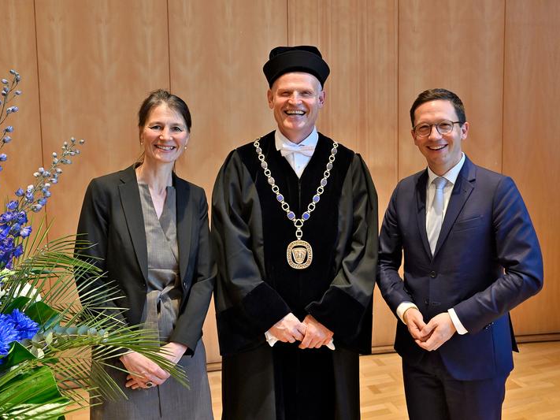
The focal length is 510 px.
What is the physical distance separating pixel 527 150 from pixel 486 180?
3.07m

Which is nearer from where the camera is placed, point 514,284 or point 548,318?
point 514,284

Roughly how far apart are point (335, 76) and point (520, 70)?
1.78 m

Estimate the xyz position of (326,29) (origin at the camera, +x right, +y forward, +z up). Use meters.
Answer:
(0.40, 4.38, 1.55)

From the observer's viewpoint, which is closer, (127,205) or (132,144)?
(127,205)

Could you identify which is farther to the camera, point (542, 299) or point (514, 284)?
point (542, 299)

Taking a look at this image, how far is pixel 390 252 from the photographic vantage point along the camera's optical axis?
2.38m

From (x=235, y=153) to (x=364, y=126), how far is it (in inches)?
93.3

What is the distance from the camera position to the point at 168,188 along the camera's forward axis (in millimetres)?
2269

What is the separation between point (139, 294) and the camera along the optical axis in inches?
82.1

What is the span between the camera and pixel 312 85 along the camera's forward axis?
7.40ft

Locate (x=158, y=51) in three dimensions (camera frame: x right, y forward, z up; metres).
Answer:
(-0.98, 4.16, 1.28)

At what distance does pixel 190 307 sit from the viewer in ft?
7.08

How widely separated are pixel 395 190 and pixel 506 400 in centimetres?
225

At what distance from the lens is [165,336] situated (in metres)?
2.15

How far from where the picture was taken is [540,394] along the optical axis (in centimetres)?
381

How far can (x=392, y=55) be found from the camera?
452cm

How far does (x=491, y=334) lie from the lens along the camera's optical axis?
2113 millimetres

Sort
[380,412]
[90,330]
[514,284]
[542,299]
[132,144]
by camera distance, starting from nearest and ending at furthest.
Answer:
[90,330] < [514,284] < [380,412] < [132,144] < [542,299]

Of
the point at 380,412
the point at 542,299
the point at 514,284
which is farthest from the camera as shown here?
the point at 542,299

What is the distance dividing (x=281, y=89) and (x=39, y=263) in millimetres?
1408

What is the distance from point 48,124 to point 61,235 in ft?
2.91

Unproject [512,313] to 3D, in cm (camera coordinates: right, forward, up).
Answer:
(224, 491, -99)
